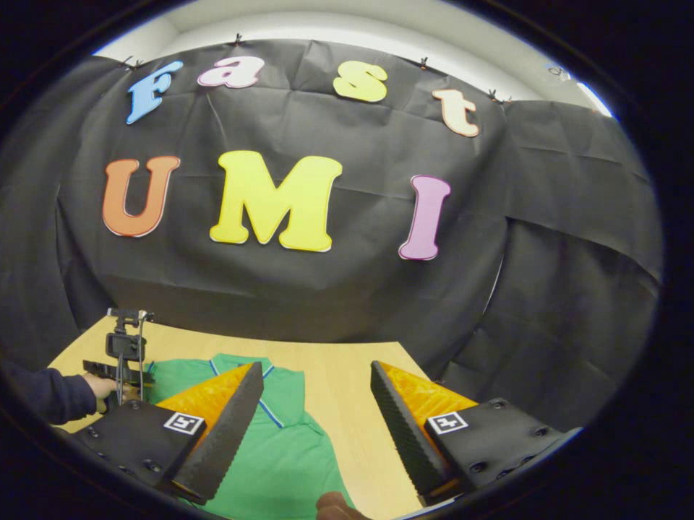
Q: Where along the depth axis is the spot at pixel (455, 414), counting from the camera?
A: 6.7cm
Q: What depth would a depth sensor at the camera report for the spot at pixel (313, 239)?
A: 65.5cm
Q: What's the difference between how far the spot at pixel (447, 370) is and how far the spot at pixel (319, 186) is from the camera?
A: 28.1cm
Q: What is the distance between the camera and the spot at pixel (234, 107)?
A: 53.0cm
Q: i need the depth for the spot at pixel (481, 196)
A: 76.8cm
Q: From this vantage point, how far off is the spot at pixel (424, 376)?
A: 61.0cm
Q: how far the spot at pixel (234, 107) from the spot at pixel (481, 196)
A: 95.0cm
